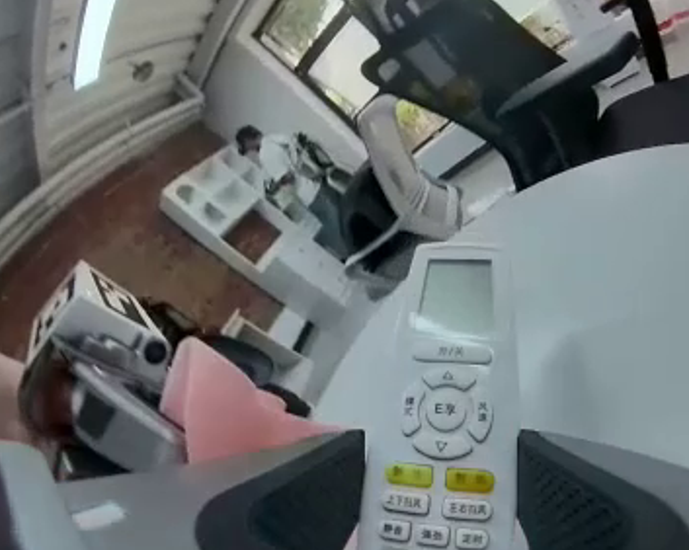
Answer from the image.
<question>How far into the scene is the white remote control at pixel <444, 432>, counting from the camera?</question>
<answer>Roughly 0.3 feet</answer>
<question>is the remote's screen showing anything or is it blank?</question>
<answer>The screen looks blank.</answer>
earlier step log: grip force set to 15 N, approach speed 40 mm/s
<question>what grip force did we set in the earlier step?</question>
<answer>The grip force was set to 15 N.</answer>
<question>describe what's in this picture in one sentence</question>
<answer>A gripper's dark jaws are on either side of a white remote control over a white surface, with office chairs, a person and windows in the tilted background.</answer>
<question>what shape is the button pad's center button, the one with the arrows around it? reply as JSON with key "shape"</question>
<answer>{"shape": "round"}</answer>
